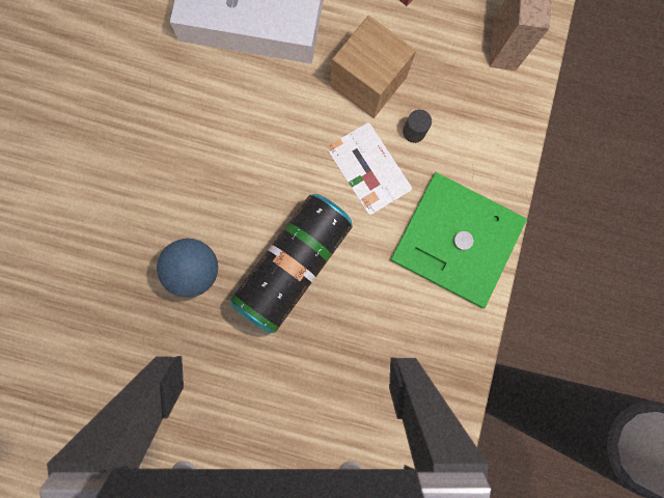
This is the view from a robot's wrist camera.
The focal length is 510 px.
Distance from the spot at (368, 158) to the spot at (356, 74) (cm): 8.8 cm
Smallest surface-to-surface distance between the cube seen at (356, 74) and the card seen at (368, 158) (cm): 0.7 cm
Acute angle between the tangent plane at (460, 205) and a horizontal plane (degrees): 0°
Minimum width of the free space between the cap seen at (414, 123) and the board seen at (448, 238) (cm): 3.8 cm
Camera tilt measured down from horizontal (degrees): 82°
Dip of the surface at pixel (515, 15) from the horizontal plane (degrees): 89°
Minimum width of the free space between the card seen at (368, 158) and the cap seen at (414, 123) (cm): 2.3 cm
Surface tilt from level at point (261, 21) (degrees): 0°
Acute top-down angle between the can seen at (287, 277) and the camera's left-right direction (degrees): 54°
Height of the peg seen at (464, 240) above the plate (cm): 0.6 cm
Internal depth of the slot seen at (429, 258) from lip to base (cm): 0.7 cm
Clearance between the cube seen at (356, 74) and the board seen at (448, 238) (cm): 8.7 cm
